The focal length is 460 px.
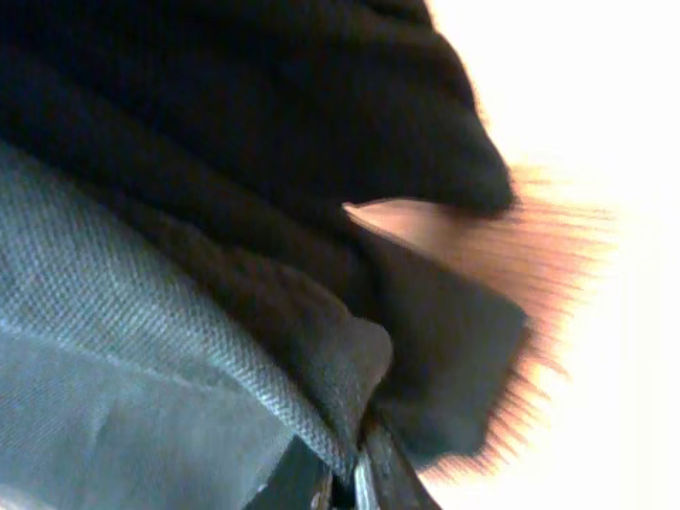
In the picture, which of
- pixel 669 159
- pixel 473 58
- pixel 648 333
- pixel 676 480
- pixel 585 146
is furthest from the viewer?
pixel 473 58

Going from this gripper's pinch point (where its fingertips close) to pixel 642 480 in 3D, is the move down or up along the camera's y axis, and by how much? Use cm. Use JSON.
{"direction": "down", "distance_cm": 5.1}

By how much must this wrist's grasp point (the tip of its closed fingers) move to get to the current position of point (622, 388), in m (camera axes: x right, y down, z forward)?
(0.116, 0.021, 0.093)

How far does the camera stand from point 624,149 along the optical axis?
0.741 feet

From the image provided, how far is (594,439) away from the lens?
0.616 ft

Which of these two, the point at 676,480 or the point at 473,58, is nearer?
the point at 676,480

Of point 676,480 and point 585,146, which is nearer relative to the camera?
point 676,480

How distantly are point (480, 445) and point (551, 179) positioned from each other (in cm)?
14.3

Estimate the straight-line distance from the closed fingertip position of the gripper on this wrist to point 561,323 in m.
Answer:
0.159

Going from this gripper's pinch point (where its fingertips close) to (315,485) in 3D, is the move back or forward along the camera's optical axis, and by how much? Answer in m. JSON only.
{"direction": "back", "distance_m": 0.036}

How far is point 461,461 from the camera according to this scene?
22.2 cm

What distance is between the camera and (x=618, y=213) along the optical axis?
21.6cm

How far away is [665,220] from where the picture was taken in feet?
0.660

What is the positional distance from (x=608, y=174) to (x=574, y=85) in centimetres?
6.6

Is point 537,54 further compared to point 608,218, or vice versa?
point 537,54

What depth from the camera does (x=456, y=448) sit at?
0.216m

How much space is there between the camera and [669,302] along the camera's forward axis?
18.8 centimetres

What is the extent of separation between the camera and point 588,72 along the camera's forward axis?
0.257m

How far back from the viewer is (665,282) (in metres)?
0.192

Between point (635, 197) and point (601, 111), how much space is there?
58 mm

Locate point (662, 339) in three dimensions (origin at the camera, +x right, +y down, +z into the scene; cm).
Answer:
(13.1, 3.4, 18.5)

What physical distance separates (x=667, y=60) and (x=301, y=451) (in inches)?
10.49

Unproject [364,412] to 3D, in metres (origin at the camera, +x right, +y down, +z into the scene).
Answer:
(0.004, 0.028, 0.082)

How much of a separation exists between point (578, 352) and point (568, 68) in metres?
0.167

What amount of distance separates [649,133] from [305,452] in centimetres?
23.5

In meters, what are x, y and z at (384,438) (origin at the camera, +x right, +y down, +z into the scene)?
(0.007, 0.029, 0.072)

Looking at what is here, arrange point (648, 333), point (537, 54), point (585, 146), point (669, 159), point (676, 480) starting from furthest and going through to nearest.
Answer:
1. point (537, 54)
2. point (585, 146)
3. point (669, 159)
4. point (648, 333)
5. point (676, 480)
